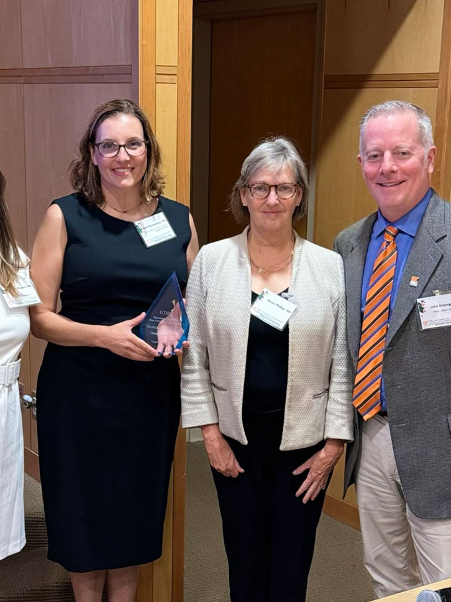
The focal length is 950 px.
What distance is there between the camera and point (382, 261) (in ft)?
8.53

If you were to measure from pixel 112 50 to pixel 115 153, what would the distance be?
614 millimetres

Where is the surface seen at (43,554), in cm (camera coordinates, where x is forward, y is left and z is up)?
(361, 70, -98)

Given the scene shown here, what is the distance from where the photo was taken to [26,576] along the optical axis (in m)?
3.46

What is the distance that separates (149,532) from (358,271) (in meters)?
1.09

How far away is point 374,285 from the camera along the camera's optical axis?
8.55ft

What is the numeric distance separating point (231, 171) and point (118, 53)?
2.54 meters

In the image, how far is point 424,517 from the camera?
8.42 feet

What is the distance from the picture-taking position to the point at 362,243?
2.69m

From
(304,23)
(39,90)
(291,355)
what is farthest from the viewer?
(304,23)

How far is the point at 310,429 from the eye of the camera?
8.82 ft

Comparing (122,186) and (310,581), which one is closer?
(122,186)

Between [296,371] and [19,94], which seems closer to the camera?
[296,371]

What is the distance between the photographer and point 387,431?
8.57ft

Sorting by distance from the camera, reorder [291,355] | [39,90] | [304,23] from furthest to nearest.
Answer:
[304,23] > [39,90] > [291,355]

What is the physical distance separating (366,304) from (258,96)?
115 inches

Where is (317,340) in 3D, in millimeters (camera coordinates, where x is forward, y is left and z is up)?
(2635, -255, -110)

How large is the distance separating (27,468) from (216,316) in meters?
1.79

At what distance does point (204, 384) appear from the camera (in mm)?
2748

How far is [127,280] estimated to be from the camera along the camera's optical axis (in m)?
2.77

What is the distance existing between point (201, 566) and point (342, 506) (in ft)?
2.79

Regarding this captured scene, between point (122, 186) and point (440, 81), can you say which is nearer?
point (122, 186)

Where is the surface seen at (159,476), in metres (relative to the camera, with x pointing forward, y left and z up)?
(3.00, 0.21, -0.56)
